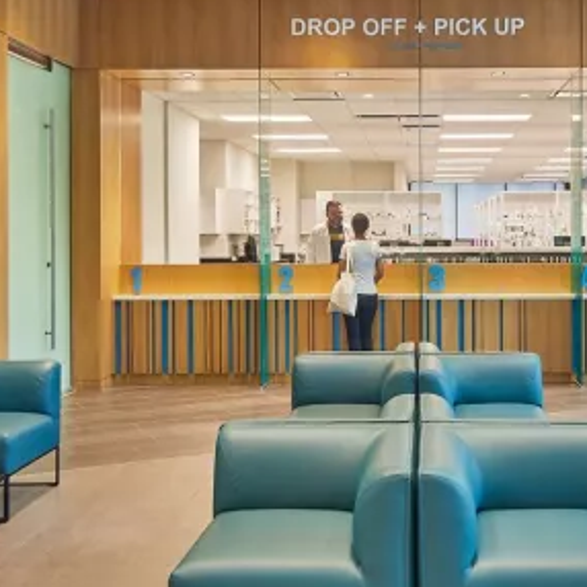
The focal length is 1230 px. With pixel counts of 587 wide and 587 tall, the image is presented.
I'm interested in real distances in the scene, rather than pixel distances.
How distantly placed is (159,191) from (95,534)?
23.6 feet

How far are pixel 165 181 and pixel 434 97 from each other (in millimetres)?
3028

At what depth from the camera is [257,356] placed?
12.1 meters

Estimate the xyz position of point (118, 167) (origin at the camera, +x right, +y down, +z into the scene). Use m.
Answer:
(-1.73, -1.24, 12.00)

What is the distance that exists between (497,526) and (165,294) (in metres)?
8.16

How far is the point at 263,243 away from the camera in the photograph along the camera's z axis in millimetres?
11749

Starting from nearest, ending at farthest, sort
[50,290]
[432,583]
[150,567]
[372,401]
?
[432,583]
[150,567]
[372,401]
[50,290]

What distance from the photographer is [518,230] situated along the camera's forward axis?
44.1ft

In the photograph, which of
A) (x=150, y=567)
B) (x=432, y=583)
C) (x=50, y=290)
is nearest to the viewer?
(x=432, y=583)

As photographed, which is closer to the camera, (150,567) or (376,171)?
(150,567)

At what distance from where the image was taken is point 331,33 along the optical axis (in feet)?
38.1

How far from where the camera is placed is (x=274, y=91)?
12.1 metres

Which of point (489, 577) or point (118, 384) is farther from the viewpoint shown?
point (118, 384)

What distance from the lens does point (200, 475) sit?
769 centimetres

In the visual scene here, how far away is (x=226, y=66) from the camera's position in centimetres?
1163

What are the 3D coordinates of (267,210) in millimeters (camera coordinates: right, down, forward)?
(-249, -806, 11840)

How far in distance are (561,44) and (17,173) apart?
525 cm

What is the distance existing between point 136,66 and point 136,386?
3.08 meters

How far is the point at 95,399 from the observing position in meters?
11.1

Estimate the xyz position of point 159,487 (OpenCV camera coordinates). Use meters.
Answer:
(-0.79, 1.14, 7.34)

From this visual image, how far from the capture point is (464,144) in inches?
554

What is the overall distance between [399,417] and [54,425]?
2.85 meters

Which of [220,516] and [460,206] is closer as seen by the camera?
[220,516]
